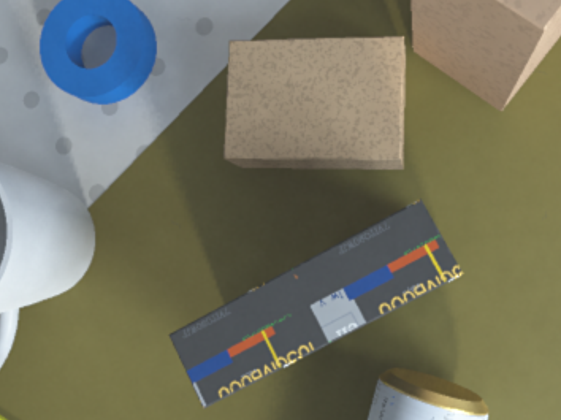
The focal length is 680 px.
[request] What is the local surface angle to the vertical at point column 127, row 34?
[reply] 90 deg.
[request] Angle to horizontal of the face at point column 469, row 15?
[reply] 90 deg.
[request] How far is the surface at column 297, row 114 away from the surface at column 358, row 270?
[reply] 100 millimetres.
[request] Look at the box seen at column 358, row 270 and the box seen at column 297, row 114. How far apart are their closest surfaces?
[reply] 25 millimetres.
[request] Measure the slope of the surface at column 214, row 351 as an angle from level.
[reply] 0 deg.
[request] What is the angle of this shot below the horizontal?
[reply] 77 deg.
